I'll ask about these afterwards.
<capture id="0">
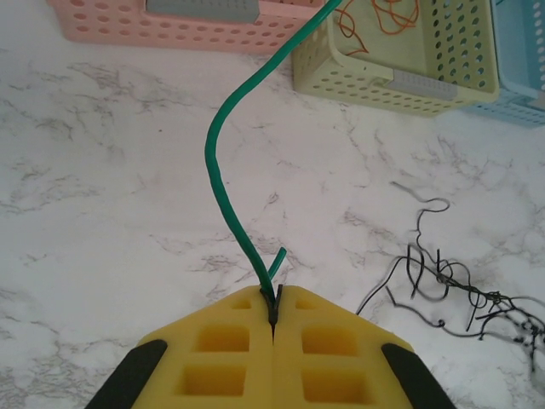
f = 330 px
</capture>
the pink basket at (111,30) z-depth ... 25.5 cm
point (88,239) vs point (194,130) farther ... point (194,130)
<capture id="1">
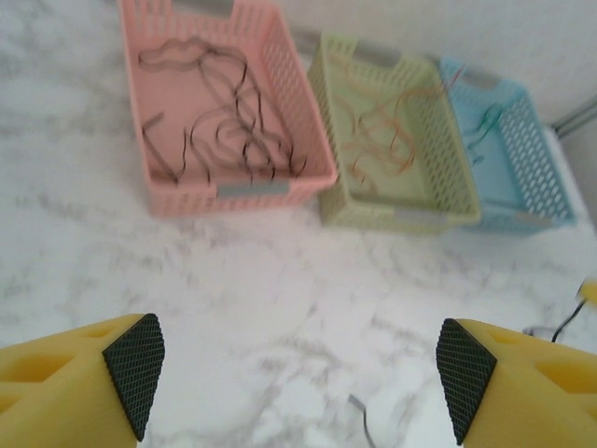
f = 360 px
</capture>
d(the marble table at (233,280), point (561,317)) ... 54.5 cm
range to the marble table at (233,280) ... 41.3 cm
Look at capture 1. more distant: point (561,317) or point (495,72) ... point (495,72)
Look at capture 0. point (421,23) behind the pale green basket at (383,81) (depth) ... 13.4 cm
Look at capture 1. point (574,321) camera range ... 59.9 cm
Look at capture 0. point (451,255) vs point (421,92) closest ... point (421,92)
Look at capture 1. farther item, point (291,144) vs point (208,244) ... point (291,144)
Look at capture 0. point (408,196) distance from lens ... 38.6 cm
